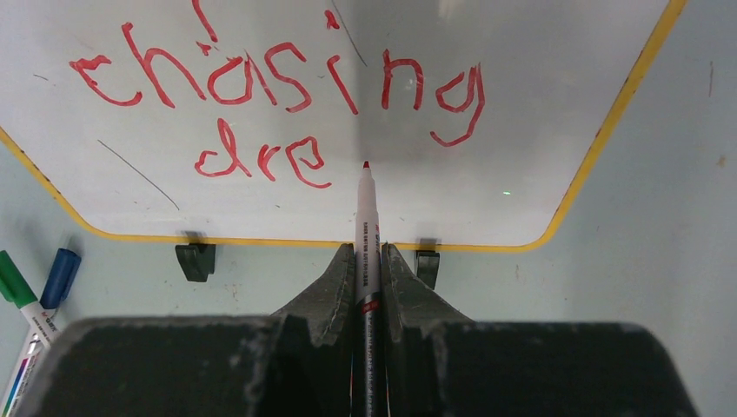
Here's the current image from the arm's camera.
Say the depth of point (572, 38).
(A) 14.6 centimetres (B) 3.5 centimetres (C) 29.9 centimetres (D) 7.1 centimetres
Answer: (A)
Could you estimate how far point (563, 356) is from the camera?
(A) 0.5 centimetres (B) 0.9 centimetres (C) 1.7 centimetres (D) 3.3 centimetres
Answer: (D)
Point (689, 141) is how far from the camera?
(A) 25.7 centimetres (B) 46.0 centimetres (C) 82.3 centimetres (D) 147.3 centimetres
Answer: (A)
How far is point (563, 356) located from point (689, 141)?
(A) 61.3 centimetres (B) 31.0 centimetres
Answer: (B)
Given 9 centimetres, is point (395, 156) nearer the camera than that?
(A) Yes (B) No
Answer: (B)
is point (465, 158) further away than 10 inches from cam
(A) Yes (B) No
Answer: (B)
